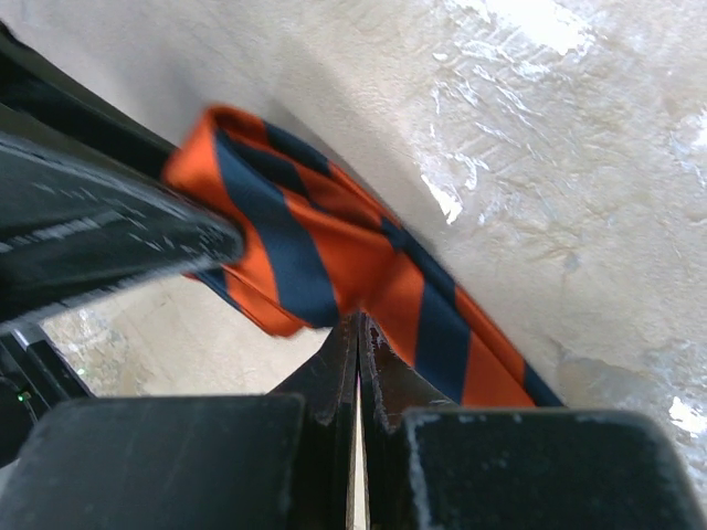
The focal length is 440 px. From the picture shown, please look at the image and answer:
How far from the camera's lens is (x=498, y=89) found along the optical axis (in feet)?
0.43

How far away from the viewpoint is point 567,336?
0.14 m

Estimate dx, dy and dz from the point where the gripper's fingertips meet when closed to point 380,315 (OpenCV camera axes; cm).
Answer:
(0.8, -0.2, 0.9)

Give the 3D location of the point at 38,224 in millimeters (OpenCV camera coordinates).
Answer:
(-86, -13, 114)

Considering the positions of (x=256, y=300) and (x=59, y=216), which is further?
(x=256, y=300)

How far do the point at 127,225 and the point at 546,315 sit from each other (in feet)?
0.43

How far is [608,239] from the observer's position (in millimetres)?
126

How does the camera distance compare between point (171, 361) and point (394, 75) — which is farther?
point (171, 361)

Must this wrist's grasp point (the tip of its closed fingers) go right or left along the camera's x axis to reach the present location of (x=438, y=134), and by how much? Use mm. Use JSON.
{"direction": "right", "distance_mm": 26}

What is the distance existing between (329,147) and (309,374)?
100 millimetres

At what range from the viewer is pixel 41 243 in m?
0.12

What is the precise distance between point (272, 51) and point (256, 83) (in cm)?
1.4

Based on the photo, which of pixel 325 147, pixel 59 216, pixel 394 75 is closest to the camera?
pixel 59 216

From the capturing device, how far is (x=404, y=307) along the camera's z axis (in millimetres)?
156

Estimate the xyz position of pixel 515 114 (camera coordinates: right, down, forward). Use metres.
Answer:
(0.046, -0.047, 0.130)

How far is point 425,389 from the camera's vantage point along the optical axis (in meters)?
0.09

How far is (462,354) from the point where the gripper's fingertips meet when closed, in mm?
38

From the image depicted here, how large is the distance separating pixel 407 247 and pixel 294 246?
41 millimetres

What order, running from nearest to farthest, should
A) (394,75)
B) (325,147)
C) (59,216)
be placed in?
(59,216) → (394,75) → (325,147)

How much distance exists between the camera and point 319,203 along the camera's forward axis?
14.9 cm

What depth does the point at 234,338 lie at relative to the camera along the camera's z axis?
222 mm

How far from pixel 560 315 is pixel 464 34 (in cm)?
9.2

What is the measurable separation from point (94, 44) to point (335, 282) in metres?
0.19

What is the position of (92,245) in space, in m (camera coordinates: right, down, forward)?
(-0.077, -0.007, 0.123)

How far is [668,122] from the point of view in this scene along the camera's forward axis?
112 millimetres

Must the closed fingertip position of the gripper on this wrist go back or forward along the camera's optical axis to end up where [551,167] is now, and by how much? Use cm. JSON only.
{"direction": "back", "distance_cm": 2.1}

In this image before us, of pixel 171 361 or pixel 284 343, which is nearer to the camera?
pixel 284 343
